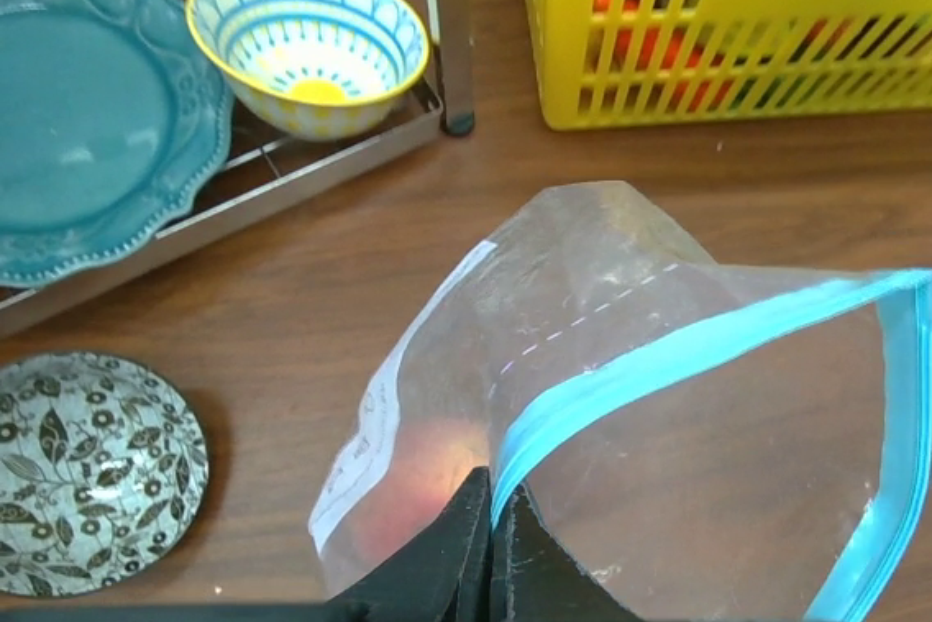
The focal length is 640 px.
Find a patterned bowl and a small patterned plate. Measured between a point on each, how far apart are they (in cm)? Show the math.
Patterned bowl: at (319, 56), depth ≈ 38.1 cm
Small patterned plate: at (104, 453), depth ≈ 34.7 cm
Difference across the image ≈ 25.8 cm
Depth difference = 38.1 − 34.7 = 3.4 cm
Distance = √(difference across the image² + depth difference²) = √(25.8² + 3.4²) = 26.0 cm
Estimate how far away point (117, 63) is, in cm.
35.7
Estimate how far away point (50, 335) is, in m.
0.37
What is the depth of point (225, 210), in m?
0.34
